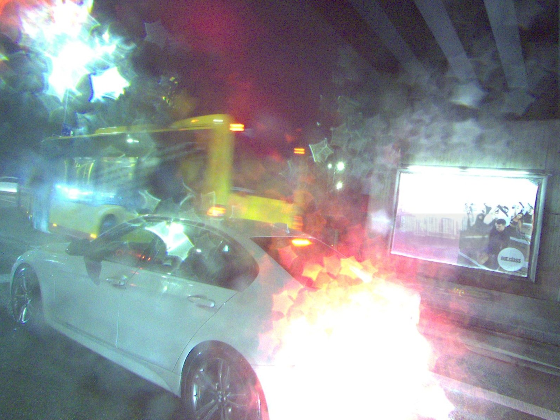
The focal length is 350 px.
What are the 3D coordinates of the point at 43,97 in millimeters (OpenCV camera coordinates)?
(-15964, -7308, 24211)

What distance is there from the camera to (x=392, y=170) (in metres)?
11.0

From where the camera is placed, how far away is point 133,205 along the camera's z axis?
7581mm

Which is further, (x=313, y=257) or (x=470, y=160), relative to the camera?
(x=470, y=160)

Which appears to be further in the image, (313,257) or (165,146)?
(165,146)

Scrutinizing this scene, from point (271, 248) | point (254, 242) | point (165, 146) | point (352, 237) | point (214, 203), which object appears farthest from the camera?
point (352, 237)

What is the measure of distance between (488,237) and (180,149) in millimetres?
8327

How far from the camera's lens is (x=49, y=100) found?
80.2ft

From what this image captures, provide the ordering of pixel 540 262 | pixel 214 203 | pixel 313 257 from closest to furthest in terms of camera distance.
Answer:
pixel 313 257
pixel 214 203
pixel 540 262

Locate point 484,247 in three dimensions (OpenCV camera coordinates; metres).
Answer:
(5.68, 0.99, 9.37)

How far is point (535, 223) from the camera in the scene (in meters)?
8.77

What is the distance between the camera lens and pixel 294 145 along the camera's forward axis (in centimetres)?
690

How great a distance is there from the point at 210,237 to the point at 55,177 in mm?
9211

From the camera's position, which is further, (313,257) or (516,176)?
(516,176)

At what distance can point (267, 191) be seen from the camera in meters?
6.38

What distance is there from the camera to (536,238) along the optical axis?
8.72m

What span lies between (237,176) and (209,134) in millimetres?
954

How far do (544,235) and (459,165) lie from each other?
279cm

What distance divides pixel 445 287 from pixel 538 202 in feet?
10.5

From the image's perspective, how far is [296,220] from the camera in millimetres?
7226

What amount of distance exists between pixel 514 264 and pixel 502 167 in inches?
102

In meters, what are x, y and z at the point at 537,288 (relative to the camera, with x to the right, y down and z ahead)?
(6.75, 1.97, 8.76)

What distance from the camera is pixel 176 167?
260 inches
